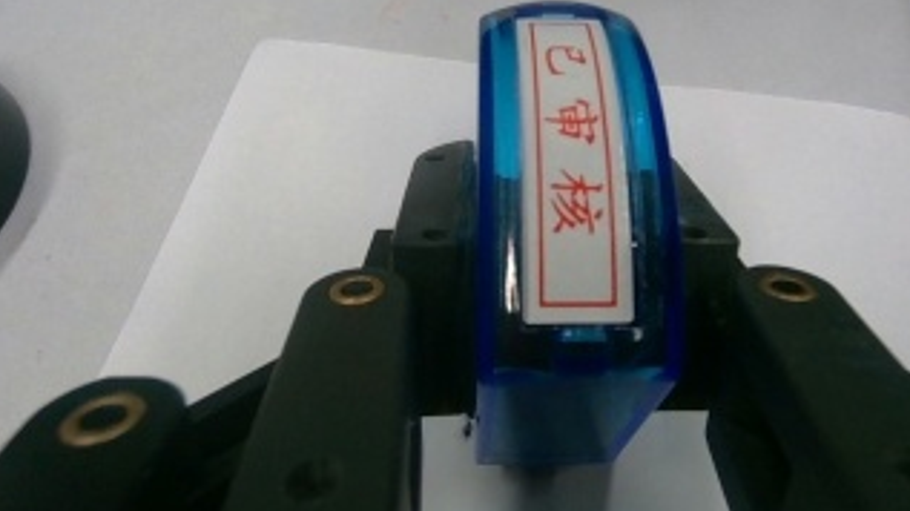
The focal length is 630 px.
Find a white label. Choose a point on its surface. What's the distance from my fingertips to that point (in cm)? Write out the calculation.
Where the fingertips would meet: pixel (536, 212), depth ≈ 10.8 cm
White label: pixel (578, 285), depth ≈ 7.2 cm
Ahead = object depth - fingertip depth = 7.2 - 10.8 = -3.6 cm
Right of the fingertips ≈ 0.3 cm
Down from the fingertips ≈ 1.0 cm
Straight-line distance = √(ahead² + right² + down²) = √((-3.6)² + 0.3² + 1.0²) = 3.7 cm
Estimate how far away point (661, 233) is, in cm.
7.5
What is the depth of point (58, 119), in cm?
13.2
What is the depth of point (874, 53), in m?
0.140
